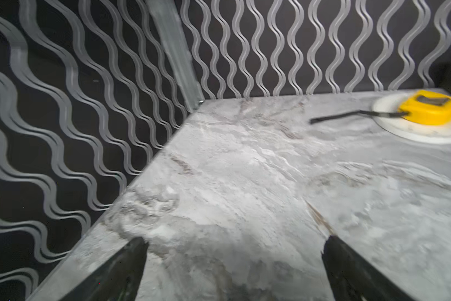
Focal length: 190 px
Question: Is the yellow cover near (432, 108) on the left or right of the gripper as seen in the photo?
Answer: Going by the photo, right.

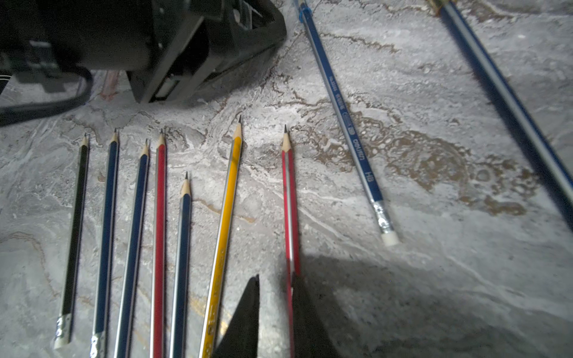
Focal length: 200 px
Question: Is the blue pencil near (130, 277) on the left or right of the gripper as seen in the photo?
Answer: Going by the photo, left.

